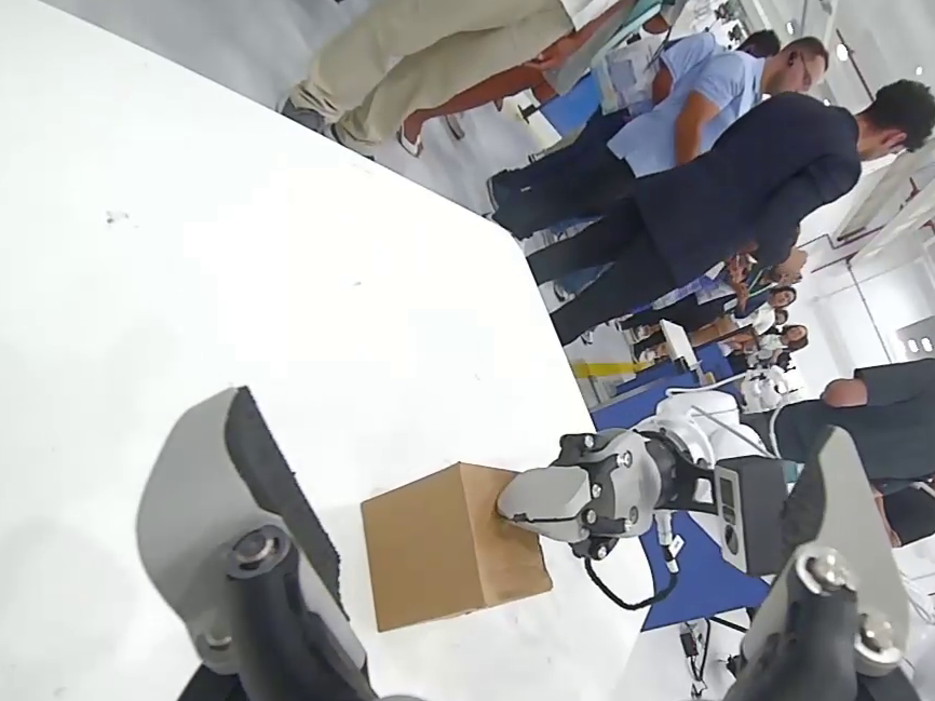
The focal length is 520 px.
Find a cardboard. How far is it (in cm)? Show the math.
Position in the image: (441, 551)
Edge pixels: (368, 562), (511, 525)
Size in pixels = √((511 − 368)² + (562 − 525)²) = 148 px
Real size ≈ 9.2 cm
Distance from the camera = focal length × real size / size in pixels = 520 × 9.2 / 148 = 32.3 cm
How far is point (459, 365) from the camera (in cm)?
51.7
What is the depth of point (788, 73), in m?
2.051
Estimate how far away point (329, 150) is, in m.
0.454
